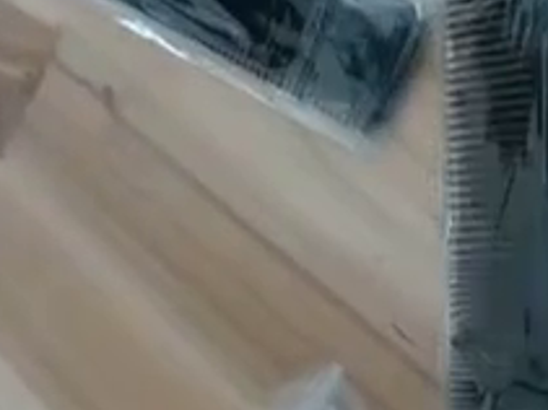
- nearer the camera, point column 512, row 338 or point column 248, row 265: point column 512, row 338
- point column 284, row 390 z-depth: 19.4 cm
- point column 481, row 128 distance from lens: 17.0 cm
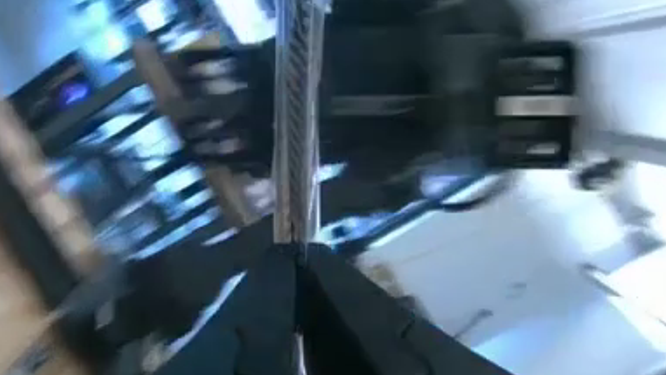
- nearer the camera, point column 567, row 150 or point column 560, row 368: point column 567, row 150
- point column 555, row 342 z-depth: 427.3 cm
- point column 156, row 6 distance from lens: 378.1 cm
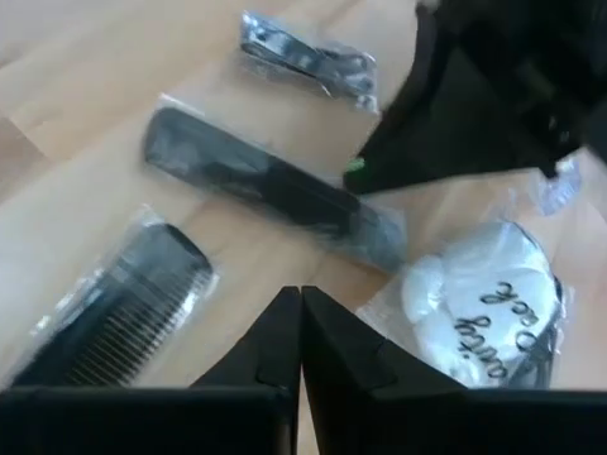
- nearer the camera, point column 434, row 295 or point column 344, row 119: point column 434, row 295
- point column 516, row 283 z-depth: 19.0 cm
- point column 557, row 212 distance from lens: 28.9 cm
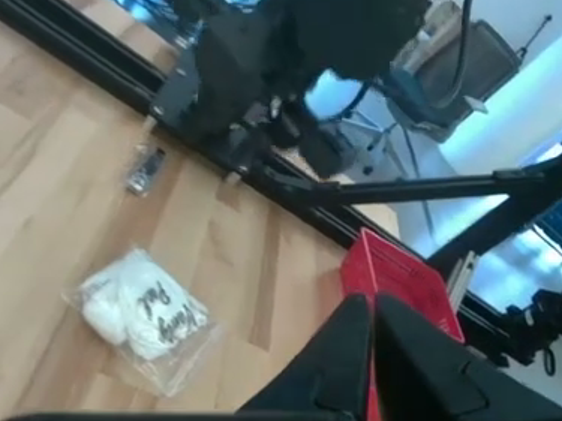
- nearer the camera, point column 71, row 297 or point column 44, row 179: point column 71, row 297
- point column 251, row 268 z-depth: 49.3 cm
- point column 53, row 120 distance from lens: 45.3 cm
